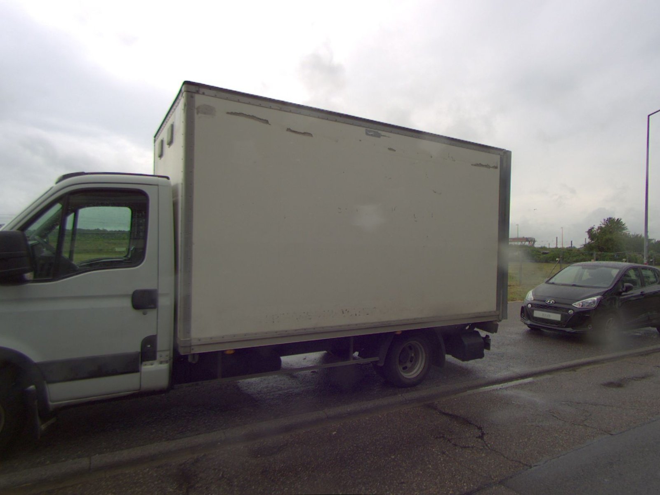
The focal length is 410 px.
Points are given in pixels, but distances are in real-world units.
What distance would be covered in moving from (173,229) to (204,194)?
0.39 meters

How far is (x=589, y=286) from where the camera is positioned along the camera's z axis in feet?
25.4

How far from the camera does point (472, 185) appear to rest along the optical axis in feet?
17.1

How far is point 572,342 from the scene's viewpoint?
288 inches

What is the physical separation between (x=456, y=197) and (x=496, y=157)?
91 cm

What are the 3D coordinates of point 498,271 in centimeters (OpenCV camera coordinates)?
(229, 31, 544)

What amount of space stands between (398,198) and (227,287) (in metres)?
2.13

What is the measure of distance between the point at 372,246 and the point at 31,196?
9.97 feet

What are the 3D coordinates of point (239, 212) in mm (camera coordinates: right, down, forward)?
(-809, -304, 3677)

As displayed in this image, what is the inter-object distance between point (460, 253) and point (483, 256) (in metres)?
0.43

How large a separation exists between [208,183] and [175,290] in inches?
36.1

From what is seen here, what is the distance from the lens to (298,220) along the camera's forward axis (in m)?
3.97

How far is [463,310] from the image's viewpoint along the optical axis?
515 cm

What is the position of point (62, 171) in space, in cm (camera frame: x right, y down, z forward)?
(-211, -57, 326)

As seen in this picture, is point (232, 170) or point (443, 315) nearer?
point (232, 170)

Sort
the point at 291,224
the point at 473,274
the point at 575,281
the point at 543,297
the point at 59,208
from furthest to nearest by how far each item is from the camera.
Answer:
the point at 575,281 → the point at 543,297 → the point at 473,274 → the point at 291,224 → the point at 59,208

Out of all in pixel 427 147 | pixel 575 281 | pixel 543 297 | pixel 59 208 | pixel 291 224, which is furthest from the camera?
pixel 575 281

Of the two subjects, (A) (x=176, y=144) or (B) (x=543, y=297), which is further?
(B) (x=543, y=297)

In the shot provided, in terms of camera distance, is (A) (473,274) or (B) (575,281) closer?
(A) (473,274)

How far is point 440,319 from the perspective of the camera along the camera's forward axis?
5000mm

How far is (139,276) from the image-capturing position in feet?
11.2

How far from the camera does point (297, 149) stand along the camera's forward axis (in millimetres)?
3953

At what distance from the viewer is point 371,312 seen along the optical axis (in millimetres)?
4442
